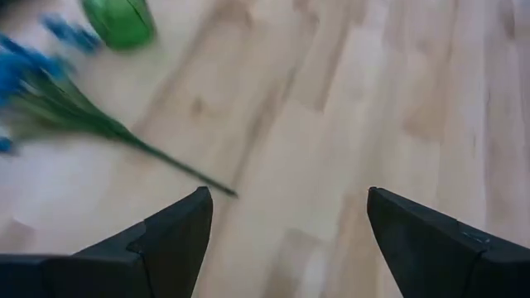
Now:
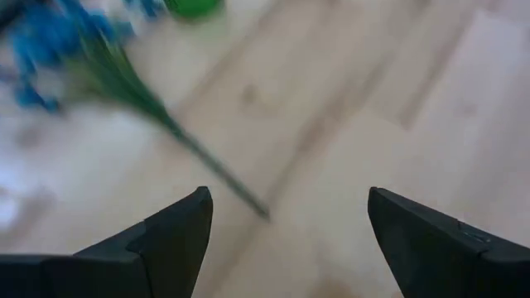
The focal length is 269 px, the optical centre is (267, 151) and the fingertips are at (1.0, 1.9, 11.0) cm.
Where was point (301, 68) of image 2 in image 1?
[234, 79]
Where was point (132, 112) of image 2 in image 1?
[93, 137]
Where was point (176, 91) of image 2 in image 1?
[131, 112]
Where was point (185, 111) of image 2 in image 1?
[144, 129]
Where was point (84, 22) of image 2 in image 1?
[26, 59]
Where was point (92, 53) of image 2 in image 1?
[39, 89]
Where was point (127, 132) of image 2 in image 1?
[93, 155]
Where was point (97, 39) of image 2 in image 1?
[41, 75]
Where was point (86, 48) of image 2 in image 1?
[32, 85]
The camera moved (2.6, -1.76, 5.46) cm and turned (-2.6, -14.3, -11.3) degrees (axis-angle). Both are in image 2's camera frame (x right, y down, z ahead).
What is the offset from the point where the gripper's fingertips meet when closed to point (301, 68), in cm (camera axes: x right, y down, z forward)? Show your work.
In image 1: (234, 79)
Lens distortion: small, but the shift is too small to rely on once the turn is undone
Estimated depth: about 24.5 cm
Right of the camera = (x - centre x) * depth / focal length = (301 - 267) * 24.5 / 269 = 3.1 cm
Down from the camera = (y - centre y) * depth / focal length = (68 - 151) * 24.5 / 269 = -7.6 cm
Offset = (right, down, depth) - fingertips = (3.1, -7.6, 24.5) - (1.0, 1.9, 11.0) = (2.1, -9.5, 13.5) cm
If I closed now, would that point be between the fingertips? no
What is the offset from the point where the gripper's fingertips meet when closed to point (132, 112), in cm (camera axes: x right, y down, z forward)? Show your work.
In image 1: (93, 137)
Lens distortion: small
With the camera's turn undone = (93, 137) rotated by (2.6, 14.3, 11.3) degrees = (182, 103)
Disparity in x = 182 - 132 = 50 px
Pixels from centre = 182 - 267 = -85 px
Depth = (focal length * move right - pixels from centre * move ahead) / disparity = (269 * 2.6 - (-85) * 5.46) / 50 = (699.4 - (-464.1)) / 50 = 1163.5 / 50 = 23.3 cm
Right of the camera = (x - centre x) * depth / focal length = (132 - 267) * 23.3 / 269 = -11.7 cm
Down from the camera = (y - centre y) * depth / focal length = (112 - 151) * 23.3 / 269 = -3.4 cm
Offset = (right, down, depth) - fingertips = (-11.7, -3.4, 23.3) - (1.0, 1.9, 11.0) = (-12.7, -5.3, 12.3) cm
If I closed now, would that point be between the fingertips? no
